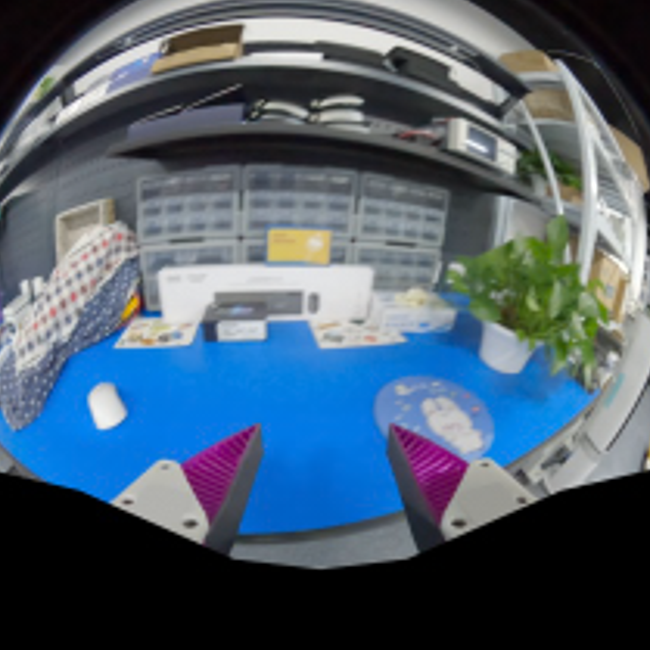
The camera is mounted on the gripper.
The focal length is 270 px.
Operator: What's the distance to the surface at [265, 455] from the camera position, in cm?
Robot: The camera is 32.4 cm from the surface at [265, 455].
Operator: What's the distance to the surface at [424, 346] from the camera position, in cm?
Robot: The camera is 61.0 cm from the surface at [424, 346].
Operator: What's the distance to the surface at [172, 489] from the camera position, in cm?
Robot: The camera is 7.5 cm from the surface at [172, 489].
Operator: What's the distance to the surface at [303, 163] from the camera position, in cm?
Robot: The camera is 69.9 cm from the surface at [303, 163].
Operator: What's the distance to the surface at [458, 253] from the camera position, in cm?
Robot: The camera is 92.8 cm from the surface at [458, 253].
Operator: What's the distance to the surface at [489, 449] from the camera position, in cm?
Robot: The camera is 33.7 cm from the surface at [489, 449].
